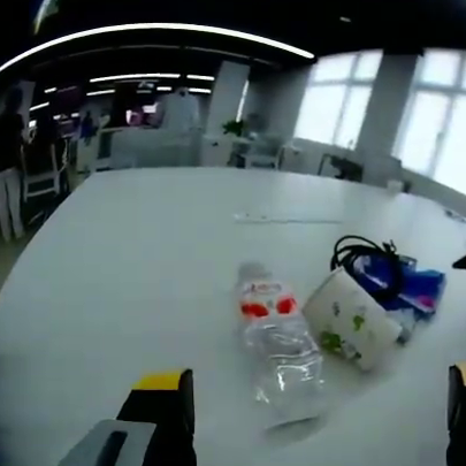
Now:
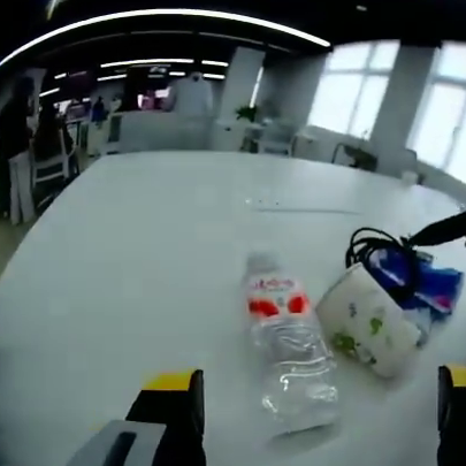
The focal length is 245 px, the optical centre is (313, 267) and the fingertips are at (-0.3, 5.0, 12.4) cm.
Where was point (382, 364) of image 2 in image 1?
[366, 358]
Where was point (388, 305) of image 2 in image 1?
[369, 304]
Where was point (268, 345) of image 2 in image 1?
[260, 344]
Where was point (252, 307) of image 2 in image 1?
[244, 310]
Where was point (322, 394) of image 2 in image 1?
[312, 387]
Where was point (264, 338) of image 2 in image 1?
[255, 338]
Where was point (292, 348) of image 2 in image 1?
[283, 344]
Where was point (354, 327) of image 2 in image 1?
[339, 325]
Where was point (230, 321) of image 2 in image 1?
[223, 323]
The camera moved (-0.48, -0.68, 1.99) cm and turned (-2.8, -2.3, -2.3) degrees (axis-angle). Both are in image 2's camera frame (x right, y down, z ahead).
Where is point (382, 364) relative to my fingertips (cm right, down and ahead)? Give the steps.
In image 1: (366, 358)
Lens distortion: too large to triangulate
Depth ≈ 18.0 cm
Right of the camera ≈ 5.5 cm
Down from the camera ≈ 7.8 cm
Offset = (right, down, depth) - fingertips = (5.5, 7.8, 18.0) - (-0.3, 5.0, 12.4) = (5.8, 2.8, 5.6) cm
Would the fingertips close on that exact spot? no
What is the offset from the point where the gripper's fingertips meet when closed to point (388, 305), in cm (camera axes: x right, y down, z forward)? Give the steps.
In image 1: (369, 304)
Lens distortion: too large to triangulate
Depth ≈ 18.7 cm
Right of the camera ≈ 6.0 cm
Down from the camera ≈ 3.0 cm
Offset = (right, down, depth) - fingertips = (6.0, 3.0, 18.7) - (-0.3, 5.0, 12.4) = (6.3, -2.0, 6.3) cm
Would the fingertips close on that exact spot? no
